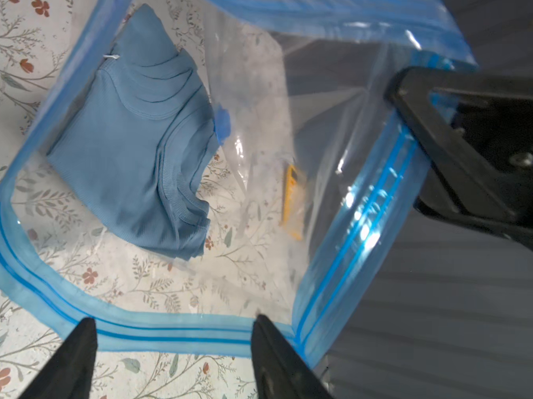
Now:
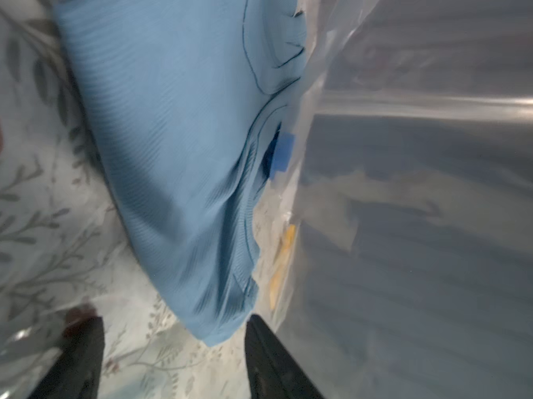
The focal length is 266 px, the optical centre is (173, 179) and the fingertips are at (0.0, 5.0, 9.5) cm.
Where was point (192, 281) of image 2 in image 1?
[147, 231]
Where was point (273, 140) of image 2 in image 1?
[202, 128]
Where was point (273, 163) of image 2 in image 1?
[217, 136]
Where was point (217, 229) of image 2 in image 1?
[157, 203]
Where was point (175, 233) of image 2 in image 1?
[123, 217]
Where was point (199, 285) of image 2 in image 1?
[155, 231]
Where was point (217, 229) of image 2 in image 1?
[157, 203]
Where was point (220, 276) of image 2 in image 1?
[169, 222]
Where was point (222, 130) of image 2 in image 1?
[134, 157]
